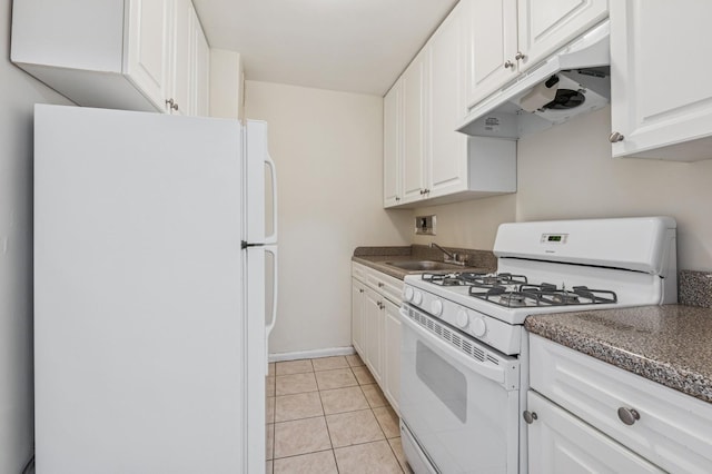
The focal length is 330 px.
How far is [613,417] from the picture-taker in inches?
26.8

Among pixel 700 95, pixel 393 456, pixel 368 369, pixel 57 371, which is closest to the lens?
pixel 700 95

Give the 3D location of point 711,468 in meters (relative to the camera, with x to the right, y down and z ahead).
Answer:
(0.57, 0.37, 0.53)

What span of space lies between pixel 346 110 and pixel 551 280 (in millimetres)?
2353

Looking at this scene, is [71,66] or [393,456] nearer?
[71,66]

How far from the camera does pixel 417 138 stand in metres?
2.33

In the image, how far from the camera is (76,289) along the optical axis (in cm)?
100

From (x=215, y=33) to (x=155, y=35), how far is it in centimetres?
107

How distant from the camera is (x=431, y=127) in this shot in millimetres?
2121

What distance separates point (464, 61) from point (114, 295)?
1.88 meters

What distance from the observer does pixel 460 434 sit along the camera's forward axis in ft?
3.67

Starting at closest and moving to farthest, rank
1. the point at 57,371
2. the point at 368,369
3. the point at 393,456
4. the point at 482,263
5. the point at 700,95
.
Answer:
1. the point at 700,95
2. the point at 57,371
3. the point at 393,456
4. the point at 482,263
5. the point at 368,369

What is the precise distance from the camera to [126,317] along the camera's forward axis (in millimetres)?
1028

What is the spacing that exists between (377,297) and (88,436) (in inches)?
62.4

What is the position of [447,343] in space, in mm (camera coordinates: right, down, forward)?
(325, 376, 1166)

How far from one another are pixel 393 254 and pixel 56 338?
8.09 feet

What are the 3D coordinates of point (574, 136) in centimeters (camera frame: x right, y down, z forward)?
(97, -45, 146)

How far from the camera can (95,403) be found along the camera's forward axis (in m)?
1.01

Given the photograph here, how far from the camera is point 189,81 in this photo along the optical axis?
5.90ft

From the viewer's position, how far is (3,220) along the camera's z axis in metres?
0.97

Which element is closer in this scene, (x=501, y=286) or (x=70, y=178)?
(x=70, y=178)

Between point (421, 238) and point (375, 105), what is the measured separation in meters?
1.34
